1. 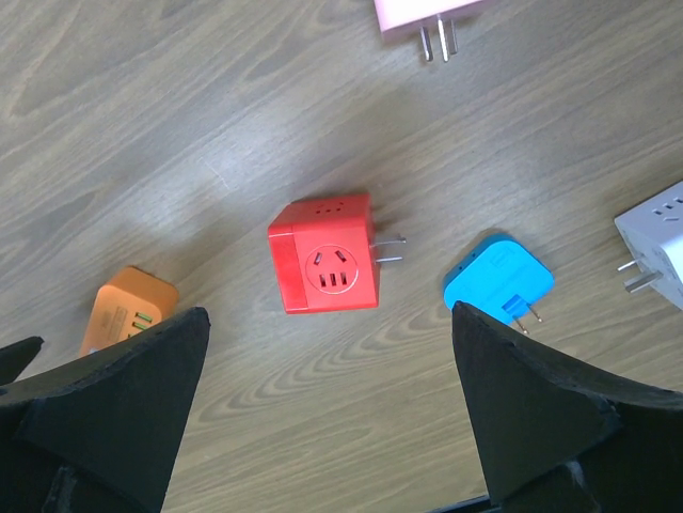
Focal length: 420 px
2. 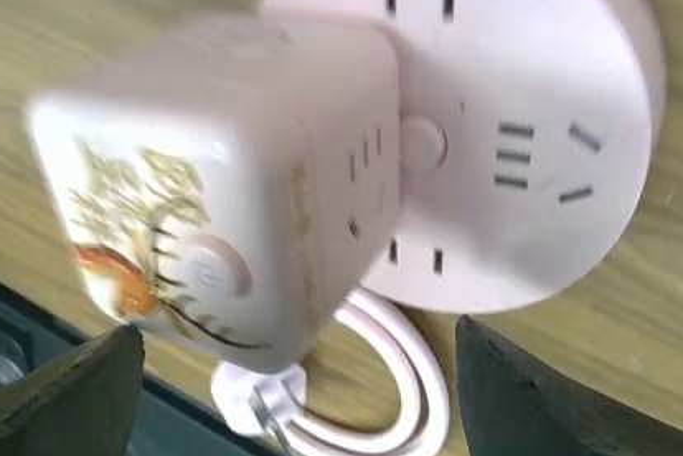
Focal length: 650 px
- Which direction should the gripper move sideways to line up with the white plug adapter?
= left
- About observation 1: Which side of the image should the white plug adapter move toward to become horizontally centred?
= left
